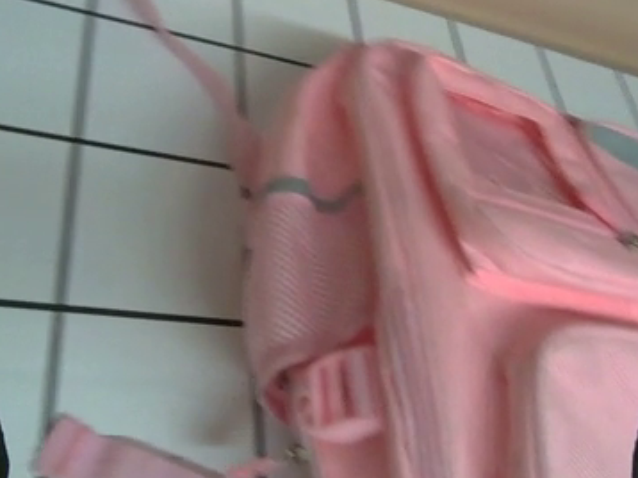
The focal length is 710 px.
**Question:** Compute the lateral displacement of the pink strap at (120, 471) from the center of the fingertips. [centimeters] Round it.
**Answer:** 9 centimeters left.

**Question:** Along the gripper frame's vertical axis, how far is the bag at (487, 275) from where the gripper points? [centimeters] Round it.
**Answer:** 9 centimeters down.

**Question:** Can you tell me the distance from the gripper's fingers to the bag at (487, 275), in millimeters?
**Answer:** About 202 millimeters.

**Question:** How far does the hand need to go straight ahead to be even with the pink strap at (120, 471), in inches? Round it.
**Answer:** About 6 inches.

